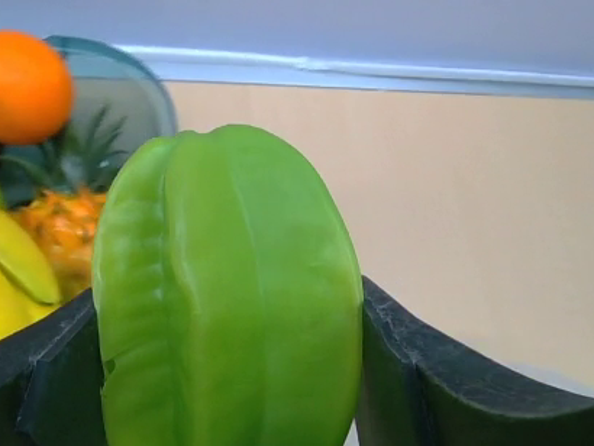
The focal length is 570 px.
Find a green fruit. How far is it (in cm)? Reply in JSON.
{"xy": [229, 283], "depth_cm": 10.4}
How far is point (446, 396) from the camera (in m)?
0.069
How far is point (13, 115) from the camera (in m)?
0.364
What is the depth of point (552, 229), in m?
0.530
